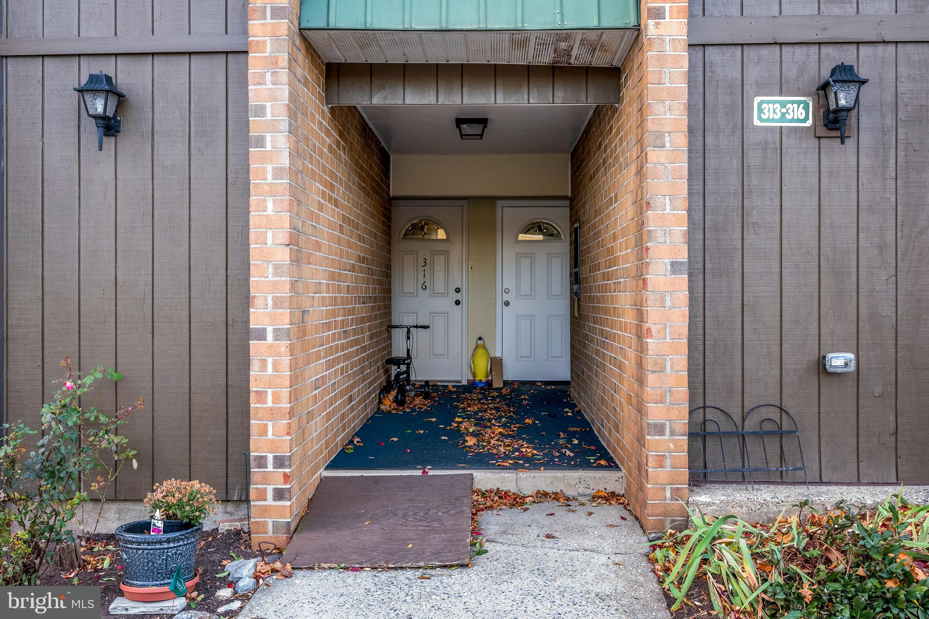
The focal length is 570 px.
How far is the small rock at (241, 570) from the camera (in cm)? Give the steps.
Opposite edges: (224, 569), (258, 559)
Physical size ≈ 15.9 cm
Size in pixels = √((258 - 224)² + (569 - 559)²) = 35 px
Depth = focal length × physical size / size in pixels = 570 × 15.9 / 35 = 258.9 cm
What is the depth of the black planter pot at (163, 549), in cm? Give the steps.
Opposite edges: (114, 532), (201, 532)
Physical size ≈ 36.3 cm
Size in pixels = 201 - 114 = 87 px
Depth = focal length × physical size / size in pixels = 570 × 36.3 / 87 = 237.8 cm
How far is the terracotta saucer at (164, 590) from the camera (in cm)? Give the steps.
Opposite edges: (120, 588), (199, 580)
Physical size ≈ 32.7 cm
Size in pixels = √((199 - 120)² + (588 - 580)²) = 79 px
Depth = focal length × physical size / size in pixels = 570 × 32.7 / 79 = 235.9 cm
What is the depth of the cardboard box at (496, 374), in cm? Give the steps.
Opposite edges: (496, 356), (497, 387)
Physical size ≈ 33.3 cm
Size in pixels = √((497 - 496)² + (387 - 356)²) = 31 px
Depth = focal length × physical size / size in pixels = 570 × 33.3 / 31 = 612.3 cm
